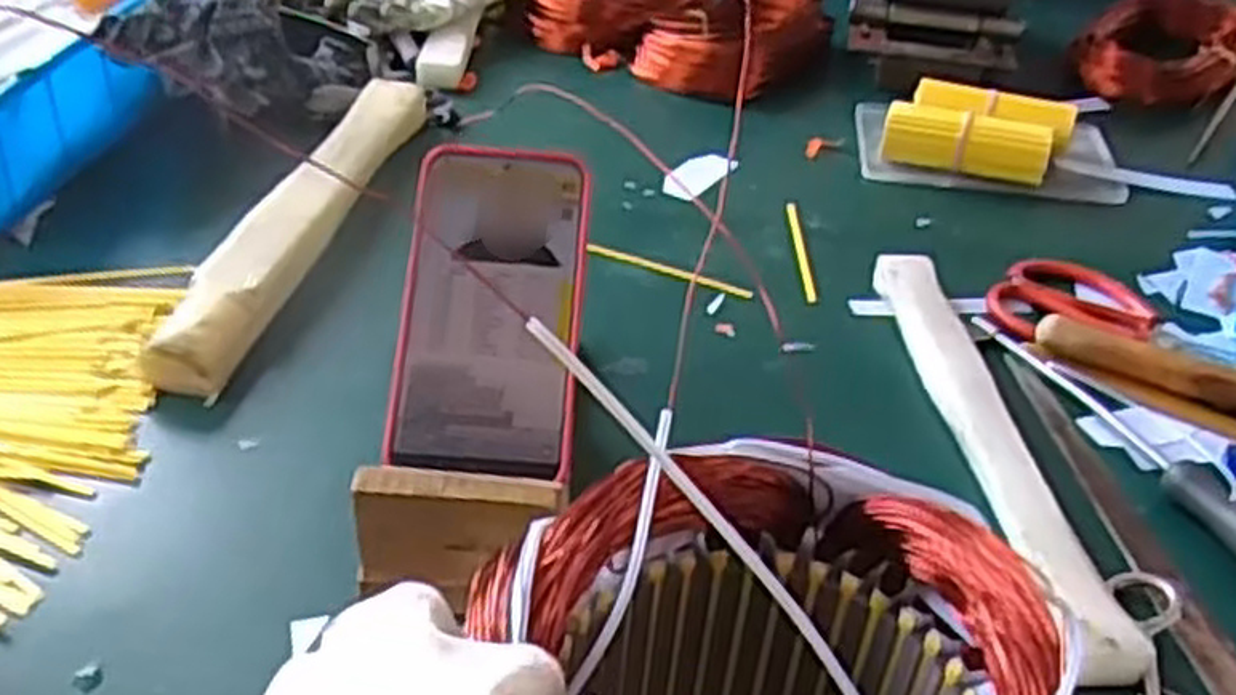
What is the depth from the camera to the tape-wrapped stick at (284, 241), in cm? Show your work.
Opposite edges: (397, 81), (162, 390)
True span across the line of sight ≈ 23.5 cm
Span in pixels = √((397 − 162)² + (390 − 81)²) = 388 px
Focal length ≈ 1180 px
Distance = focal length × true span / span in pixels = 1180 × 23.5 / 388 = 71.5 cm
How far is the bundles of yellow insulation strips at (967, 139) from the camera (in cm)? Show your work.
Opposite edges: (885, 115), (1064, 147)
True span across the line of sight ≈ 12.8 cm
Span in pixels = √((1064 − 885)² + (147 − 115)²) = 182 px
Distance = focal length × true span / span in pixels = 1180 × 12.8 / 182 = 83.0 cm
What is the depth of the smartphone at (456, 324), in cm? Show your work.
Opposite edges: (506, 147), (473, 472)
True span across the line of sight ≈ 15.1 cm
Span in pixels = √((506 − 473)² + (472 − 147)²) = 327 px
Distance = focal length × true span / span in pixels = 1180 × 15.1 / 327 = 54.5 cm
